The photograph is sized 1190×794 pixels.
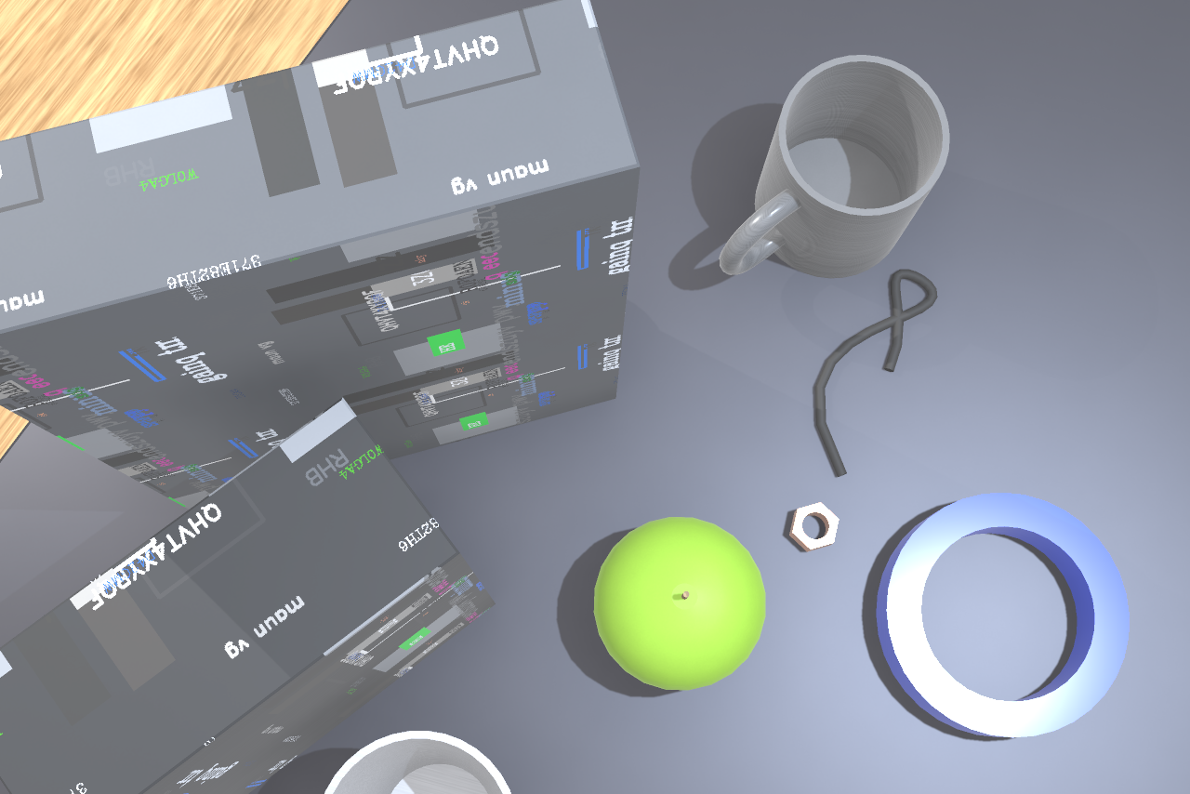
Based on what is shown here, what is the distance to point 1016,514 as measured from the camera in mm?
666

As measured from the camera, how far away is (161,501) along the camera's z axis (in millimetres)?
688

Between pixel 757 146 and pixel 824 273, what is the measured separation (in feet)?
0.238

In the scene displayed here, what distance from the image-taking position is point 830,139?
2.376 feet

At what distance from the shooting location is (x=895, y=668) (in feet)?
2.177

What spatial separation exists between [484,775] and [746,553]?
142 millimetres

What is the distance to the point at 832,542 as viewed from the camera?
67.6 centimetres

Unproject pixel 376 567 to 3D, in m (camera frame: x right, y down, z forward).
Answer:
(-0.070, 0.054, 0.477)

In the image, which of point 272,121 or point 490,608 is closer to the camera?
point 272,121

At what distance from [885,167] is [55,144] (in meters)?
0.426

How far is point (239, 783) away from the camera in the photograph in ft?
1.986

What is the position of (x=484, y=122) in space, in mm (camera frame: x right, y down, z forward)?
(-30, -75, 411)

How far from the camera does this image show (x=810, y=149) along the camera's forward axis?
72.3cm

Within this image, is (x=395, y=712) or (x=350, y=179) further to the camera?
(x=395, y=712)

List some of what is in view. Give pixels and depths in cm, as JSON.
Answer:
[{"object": "mug", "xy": [851, 160], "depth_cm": 72.2}, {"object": "nut", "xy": [826, 518], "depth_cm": 68.0}]

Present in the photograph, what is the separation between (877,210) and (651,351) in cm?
13.3

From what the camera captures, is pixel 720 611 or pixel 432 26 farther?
pixel 432 26

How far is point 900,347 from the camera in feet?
2.305
